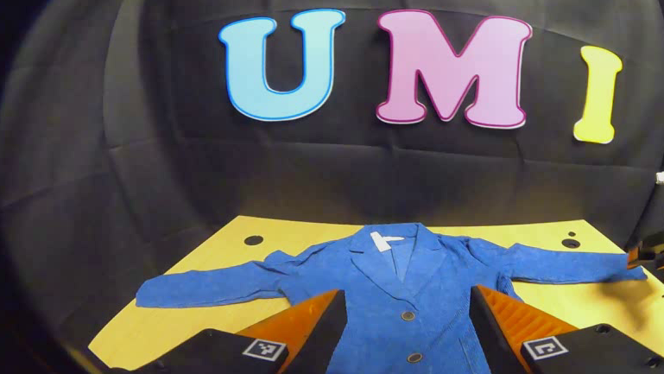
(1) How far does the surface at (464,368) lie from the point of view of this shot in mm?
Solution: About 234 mm.
(2) How far away does the surface at (575,130) sit from the point where this was shot in mm?
Solution: About 447 mm.
(3) At what distance from the camera does the surface at (190,201) appear in mm?
Solution: About 794 mm.
(4) How far is the surface at (227,127) away from the surface at (464,368) in mm?
Solution: About 724 mm.
